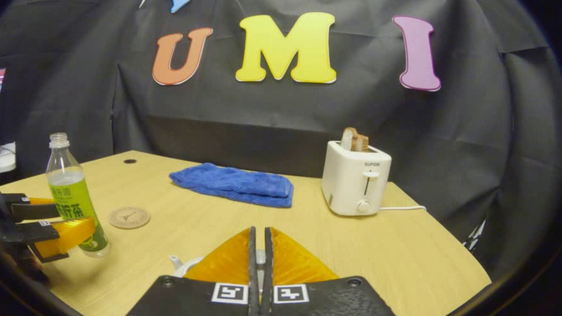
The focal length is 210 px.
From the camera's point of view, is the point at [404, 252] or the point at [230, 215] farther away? Of the two, the point at [230, 215] and the point at [404, 252], the farther is the point at [230, 215].
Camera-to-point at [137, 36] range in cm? As far as I can tell, the point at [137, 36] is 69.5 centimetres from the camera.
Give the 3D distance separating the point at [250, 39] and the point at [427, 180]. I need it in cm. Going straight from the point at [250, 39] to the point at [427, 180] covers 85.0 centimetres.
